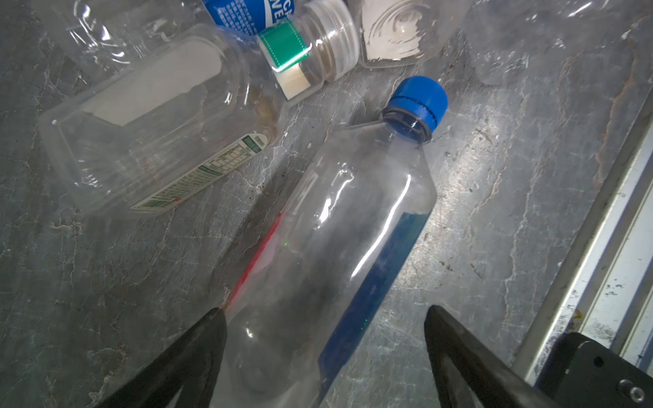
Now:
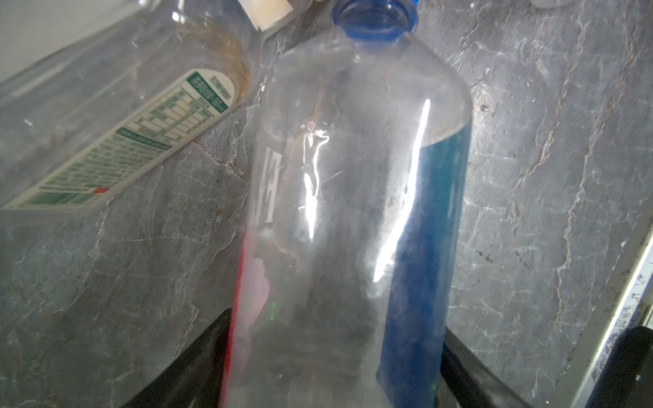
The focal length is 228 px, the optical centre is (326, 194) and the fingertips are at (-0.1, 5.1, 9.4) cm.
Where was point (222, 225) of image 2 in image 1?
[251, 230]
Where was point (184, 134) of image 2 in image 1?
[232, 166]
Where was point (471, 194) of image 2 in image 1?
[436, 217]
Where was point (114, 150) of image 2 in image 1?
[193, 177]
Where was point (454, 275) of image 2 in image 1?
[422, 279]
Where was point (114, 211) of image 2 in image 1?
[177, 215]
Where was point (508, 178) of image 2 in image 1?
[465, 207]
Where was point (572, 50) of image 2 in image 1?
[516, 114]
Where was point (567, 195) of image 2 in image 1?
[512, 222]
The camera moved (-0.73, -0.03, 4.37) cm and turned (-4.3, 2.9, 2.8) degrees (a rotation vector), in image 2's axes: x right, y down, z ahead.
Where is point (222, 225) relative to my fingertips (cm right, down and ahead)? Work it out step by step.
Match in image 1: (251, 230)
Lens distortion: small
Corrected for the turn = (251, 230) rotated by (4.3, -2.9, -2.8) degrees = (240, 217)
Shift in x = 240 − 222 = 18 px
Pixels from centre = 240 − 326 = -86 px
Depth = (focal length × move right − pixels from centre × move ahead) / shift = (228 × (-0.73) − (-86) × 4.37) / 18 = (-166.44 − (-375.82)) / 18 = 209.38 / 18 = 11.6 cm
Right of the camera = (x − centre x) × depth / focal length = (222 − 326) × 11.6 / 228 = -5.3 cm
Down from the camera = (y − centre y) × depth / focal length = (225 − 194) × 11.6 / 228 = 1.6 cm
From the fingertips = (right, down, depth) − fingertips = (-5.3, 1.6, 11.6) − (-0.1, 5.1, 9.4) = (-5.2, -3.5, 2.2) cm
Is that point where the fingertips would close? no
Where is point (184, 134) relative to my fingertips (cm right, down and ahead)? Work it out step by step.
Match in image 1: (232, 166)
Lens distortion: small
Corrected for the turn = (232, 166) rotated by (4.3, -2.9, -2.8) degrees = (215, 153)
Shift in x = 215 − 184 = 31 px
Pixels from centre = 215 − 326 = -111 px
Depth = (focal length × move right − pixels from centre × move ahead) / shift = (228 × (-0.73) − (-111) × 4.37) / 31 = (-166.44 − (-485.07)) / 31 = 318.63 / 31 = 10.3 cm
Right of the camera ≈ -6.4 cm
Down from the camera ≈ -2.5 cm
From the fingertips = (right, down, depth) − fingertips = (-6.4, -2.5, 10.3) − (-0.1, 5.1, 9.4) = (-6.3, -7.6, 0.9) cm
Is that point where the fingertips would close? no
